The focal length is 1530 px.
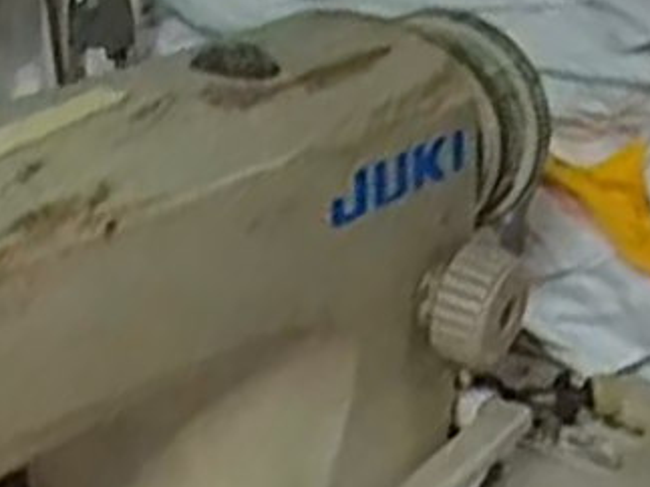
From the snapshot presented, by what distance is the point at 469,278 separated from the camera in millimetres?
539

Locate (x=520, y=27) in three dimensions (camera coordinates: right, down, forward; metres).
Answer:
(0.098, -0.110, 0.790)

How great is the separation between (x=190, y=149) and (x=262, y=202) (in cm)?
3.4

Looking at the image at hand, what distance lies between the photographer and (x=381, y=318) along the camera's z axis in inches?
20.34

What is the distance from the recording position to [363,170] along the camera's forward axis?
0.48 meters

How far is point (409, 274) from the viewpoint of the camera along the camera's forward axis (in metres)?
0.53

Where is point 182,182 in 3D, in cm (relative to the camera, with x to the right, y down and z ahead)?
(-3.8, -1.6, 40.7)

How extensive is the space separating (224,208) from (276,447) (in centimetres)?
9.6

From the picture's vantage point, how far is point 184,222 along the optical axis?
40.7 cm

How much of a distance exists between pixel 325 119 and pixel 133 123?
7.2 centimetres

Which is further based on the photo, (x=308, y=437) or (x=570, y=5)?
(x=570, y=5)

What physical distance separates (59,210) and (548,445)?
40.1 cm

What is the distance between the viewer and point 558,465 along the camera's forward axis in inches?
27.91

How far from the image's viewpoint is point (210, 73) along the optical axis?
463 millimetres

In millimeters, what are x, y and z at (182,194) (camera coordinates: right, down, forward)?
(-38, -13, 406)

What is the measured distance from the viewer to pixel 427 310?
534 millimetres

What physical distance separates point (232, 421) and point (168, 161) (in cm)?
10.3

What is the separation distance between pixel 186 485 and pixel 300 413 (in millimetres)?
44

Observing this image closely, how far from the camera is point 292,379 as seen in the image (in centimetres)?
48.1
